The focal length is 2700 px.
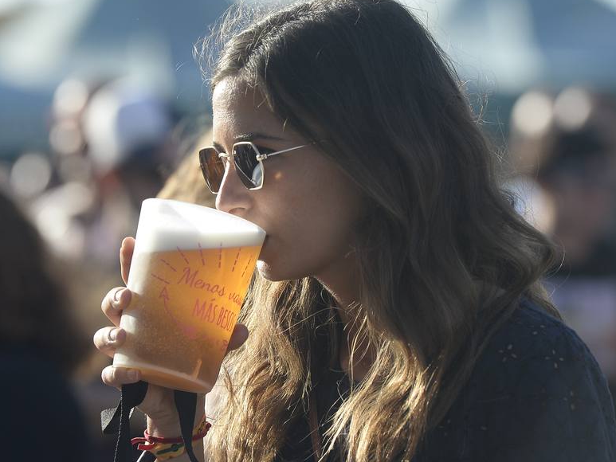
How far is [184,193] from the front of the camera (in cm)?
585

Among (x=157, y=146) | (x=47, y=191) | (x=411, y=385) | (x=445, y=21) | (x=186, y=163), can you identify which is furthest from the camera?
(x=445, y=21)

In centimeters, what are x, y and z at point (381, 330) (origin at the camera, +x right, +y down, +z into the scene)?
(10, 14, 367)

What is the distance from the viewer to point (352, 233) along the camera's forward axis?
370 centimetres

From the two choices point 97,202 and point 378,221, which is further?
point 97,202

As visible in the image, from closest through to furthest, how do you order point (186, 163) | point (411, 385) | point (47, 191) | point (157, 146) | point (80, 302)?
point (411, 385), point (186, 163), point (80, 302), point (157, 146), point (47, 191)

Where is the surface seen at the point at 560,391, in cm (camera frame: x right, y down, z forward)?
(31, 20, 335)

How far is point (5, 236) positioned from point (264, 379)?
320cm

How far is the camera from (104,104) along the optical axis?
9684 mm

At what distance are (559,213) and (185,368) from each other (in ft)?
17.6

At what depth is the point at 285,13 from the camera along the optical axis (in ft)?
12.5

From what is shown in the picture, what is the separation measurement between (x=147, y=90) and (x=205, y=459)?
636 centimetres

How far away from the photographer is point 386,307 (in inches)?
143

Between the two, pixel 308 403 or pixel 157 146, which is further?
pixel 157 146

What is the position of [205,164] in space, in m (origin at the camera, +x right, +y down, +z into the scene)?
(-0.14, -0.09, 3.80)

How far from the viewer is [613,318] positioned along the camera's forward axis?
341 inches

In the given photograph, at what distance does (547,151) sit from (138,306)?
5.48m

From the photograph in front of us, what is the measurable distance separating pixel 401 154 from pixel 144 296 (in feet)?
1.29

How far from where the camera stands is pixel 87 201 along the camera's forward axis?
1084 centimetres

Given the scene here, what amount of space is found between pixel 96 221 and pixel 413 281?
21.9ft

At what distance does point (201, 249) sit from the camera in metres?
3.51

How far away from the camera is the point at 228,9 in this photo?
453cm

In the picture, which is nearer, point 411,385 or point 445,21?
point 411,385
